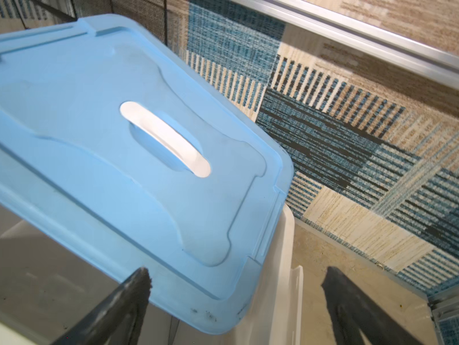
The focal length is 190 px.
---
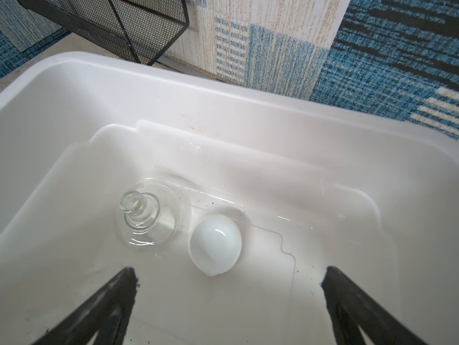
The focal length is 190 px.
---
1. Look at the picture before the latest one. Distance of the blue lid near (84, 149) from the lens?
The camera's distance to the blue lid near (84, 149) comes out to 7.0 in.
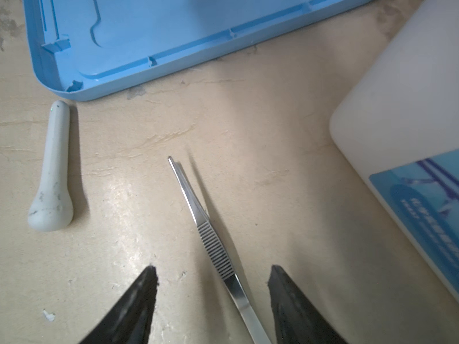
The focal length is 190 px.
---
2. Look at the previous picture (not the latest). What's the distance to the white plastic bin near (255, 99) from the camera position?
The white plastic bin near (255, 99) sits 5.6 in from the camera.
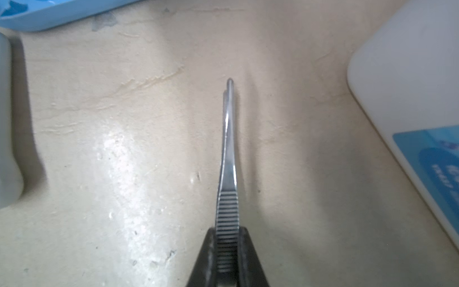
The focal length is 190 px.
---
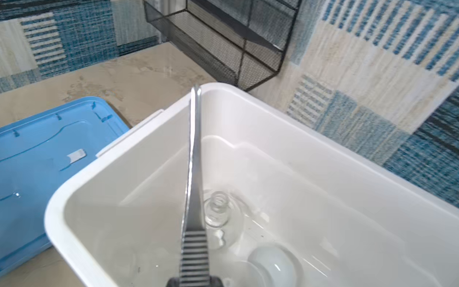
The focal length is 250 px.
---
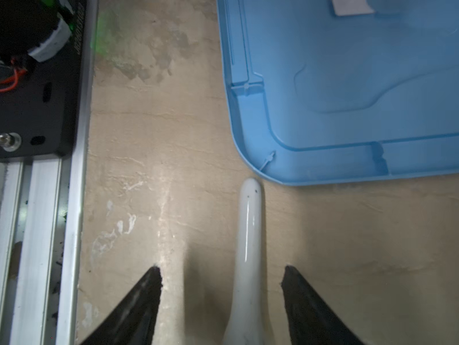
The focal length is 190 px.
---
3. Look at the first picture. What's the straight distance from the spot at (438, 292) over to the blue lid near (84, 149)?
The 3D distance between the spot at (438, 292) and the blue lid near (84, 149) comes to 28.7 in.
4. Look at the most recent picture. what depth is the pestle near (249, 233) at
The range from the camera to the pestle near (249, 233) is 4.3 in.
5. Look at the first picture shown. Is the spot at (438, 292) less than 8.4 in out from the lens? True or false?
False.
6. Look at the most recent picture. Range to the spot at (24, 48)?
The spot at (24, 48) sits 4.9 in from the camera.
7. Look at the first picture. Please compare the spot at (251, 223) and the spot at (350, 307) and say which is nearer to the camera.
For the spot at (251, 223) versus the spot at (350, 307), closer to the camera is the spot at (350, 307).
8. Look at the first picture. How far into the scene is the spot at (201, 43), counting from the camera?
In camera coordinates, the spot at (201, 43) has a depth of 17.4 in.
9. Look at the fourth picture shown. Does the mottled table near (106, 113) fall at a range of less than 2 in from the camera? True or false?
False.
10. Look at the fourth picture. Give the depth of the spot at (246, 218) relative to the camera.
From where the picture was taken, the spot at (246, 218) is about 4.5 in away.
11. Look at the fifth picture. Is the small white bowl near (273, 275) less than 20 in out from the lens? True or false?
True.
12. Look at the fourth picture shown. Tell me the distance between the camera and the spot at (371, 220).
The depth of the spot at (371, 220) is 4.7 in.
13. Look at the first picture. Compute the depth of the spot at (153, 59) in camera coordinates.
Looking through the camera, the spot at (153, 59) is about 10.6 in away.
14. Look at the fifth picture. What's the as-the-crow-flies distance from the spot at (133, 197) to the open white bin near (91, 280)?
The direct distance between the spot at (133, 197) and the open white bin near (91, 280) works out to 4.3 in.
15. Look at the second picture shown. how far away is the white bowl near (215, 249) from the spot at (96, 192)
Measured point to point, the spot at (96, 192) and the white bowl near (215, 249) are 6.1 in apart.
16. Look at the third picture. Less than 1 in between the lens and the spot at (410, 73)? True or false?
False.
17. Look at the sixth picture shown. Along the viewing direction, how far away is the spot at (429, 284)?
The spot at (429, 284) is at a depth of 4.5 in.
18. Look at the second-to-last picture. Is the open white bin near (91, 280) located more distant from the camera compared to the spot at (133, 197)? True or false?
False.
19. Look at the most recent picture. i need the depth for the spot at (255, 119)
The spot at (255, 119) sits 5.2 in from the camera.
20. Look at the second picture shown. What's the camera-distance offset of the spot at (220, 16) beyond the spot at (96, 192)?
The depth of the spot at (220, 16) exceeds that of the spot at (96, 192) by 3.8 in.
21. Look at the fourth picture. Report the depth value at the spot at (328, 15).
By my estimate, the spot at (328, 15) is 5.1 in from the camera.
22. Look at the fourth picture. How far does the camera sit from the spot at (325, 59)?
The z-distance from the camera to the spot at (325, 59) is 5.0 in.
